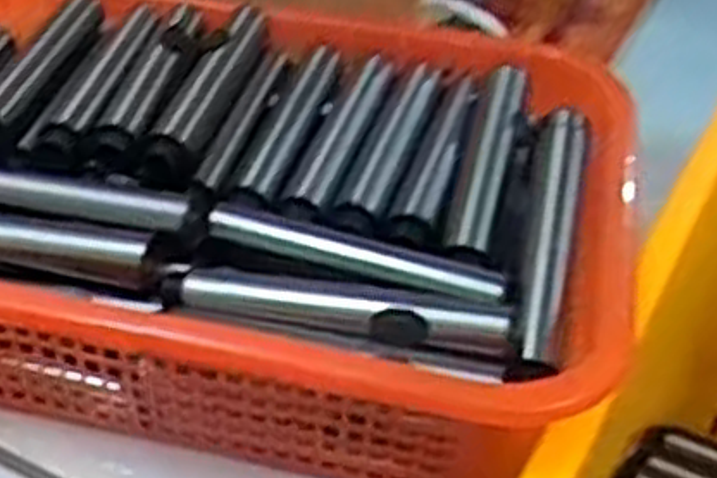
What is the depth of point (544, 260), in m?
0.520
